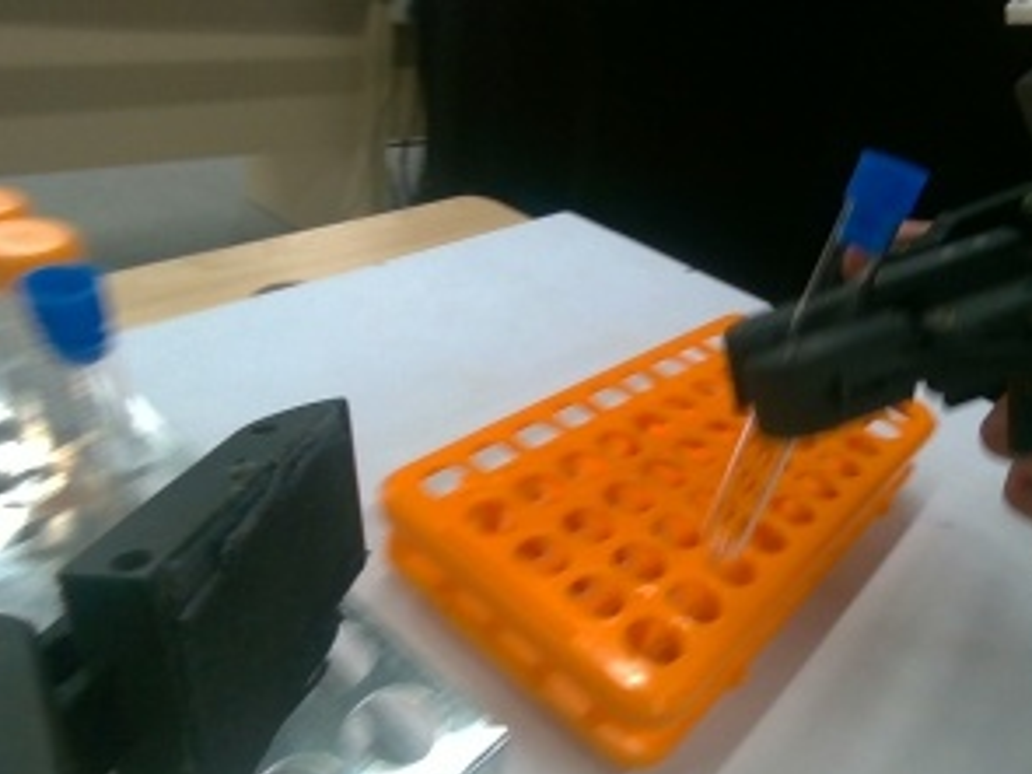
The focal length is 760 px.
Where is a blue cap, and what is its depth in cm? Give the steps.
Pixel: (64, 288)
Opposite edges: (58, 268), (77, 361)
Apparent span = sqrt((77 - 58)^2 + (361 - 268)^2) = 95 px
True span: about 2.1 cm
Depth = focal length * true span / apparent span = 760 * 2.1 / 95 = 16.8 cm
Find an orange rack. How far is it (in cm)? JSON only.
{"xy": [547, 513], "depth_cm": 25.7}
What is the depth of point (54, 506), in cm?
18.5
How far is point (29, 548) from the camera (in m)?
0.173
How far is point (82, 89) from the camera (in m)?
1.303
